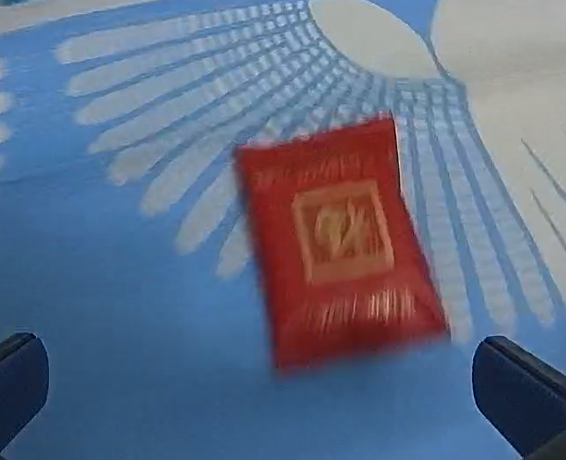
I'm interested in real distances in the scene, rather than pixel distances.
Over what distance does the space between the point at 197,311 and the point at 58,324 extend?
0.046 m

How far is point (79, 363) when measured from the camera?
197mm

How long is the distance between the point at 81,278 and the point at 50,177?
1.57 inches

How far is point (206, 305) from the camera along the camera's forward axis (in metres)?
0.205

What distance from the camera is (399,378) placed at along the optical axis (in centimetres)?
19.7

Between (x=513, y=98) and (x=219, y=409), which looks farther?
(x=513, y=98)

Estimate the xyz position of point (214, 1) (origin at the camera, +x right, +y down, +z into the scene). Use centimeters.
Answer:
(-2.7, -8.9, 24.5)

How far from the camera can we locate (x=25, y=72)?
23.2 centimetres

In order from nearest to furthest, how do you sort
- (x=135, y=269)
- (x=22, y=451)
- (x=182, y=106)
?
(x=22, y=451)
(x=135, y=269)
(x=182, y=106)

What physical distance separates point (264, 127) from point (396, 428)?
0.111 metres

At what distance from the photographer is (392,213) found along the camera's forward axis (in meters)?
0.216

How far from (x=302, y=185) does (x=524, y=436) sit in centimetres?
12.5

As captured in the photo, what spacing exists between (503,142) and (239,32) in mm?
107

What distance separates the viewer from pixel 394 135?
0.226 metres

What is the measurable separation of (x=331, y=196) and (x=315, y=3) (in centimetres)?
8.4

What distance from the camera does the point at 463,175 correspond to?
22.4 centimetres

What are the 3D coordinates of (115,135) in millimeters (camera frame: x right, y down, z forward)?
(-60, -33, 226)

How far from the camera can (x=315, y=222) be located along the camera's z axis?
21.5 cm

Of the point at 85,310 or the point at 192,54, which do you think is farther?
the point at 192,54

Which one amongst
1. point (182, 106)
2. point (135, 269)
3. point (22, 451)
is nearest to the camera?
point (22, 451)

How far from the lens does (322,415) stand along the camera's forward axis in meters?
0.192

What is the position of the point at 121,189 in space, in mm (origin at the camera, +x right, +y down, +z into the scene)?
(-55, -13, 219)
